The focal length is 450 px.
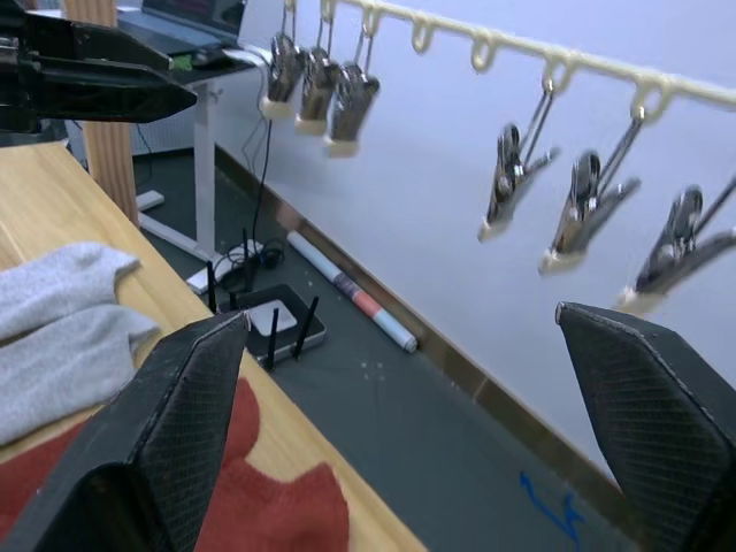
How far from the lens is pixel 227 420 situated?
0.093m

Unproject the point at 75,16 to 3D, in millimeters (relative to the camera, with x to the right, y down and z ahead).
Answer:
(-272, -240, 412)

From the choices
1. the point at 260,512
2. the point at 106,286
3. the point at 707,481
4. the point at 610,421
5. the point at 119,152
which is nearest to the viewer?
the point at 707,481

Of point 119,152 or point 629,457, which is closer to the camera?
point 629,457

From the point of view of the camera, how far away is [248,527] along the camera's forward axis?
0.250 m

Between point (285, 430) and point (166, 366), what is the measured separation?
24.8 centimetres

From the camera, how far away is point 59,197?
1.514ft

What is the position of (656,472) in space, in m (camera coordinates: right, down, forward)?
(0.046, 0.032, 0.071)

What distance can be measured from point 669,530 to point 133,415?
0.082 metres

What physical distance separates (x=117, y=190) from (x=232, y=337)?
20.39 inches

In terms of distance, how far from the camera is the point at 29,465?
0.250 metres

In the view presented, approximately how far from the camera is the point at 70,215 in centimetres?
44.1

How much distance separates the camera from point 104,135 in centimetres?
48.6

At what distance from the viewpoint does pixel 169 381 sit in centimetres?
6.9

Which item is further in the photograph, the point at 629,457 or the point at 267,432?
the point at 267,432

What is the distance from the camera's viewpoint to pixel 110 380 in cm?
30.3

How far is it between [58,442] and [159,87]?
0.215 m

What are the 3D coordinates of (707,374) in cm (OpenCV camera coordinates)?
(5.2, 1.5, 6.8)

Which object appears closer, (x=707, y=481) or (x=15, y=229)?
(x=707, y=481)

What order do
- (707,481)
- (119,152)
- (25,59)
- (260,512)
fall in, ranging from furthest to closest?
(119,152)
(260,512)
(25,59)
(707,481)

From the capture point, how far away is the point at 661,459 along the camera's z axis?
0.069 meters

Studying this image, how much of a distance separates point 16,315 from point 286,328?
85.2 cm

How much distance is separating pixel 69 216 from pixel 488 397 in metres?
0.990
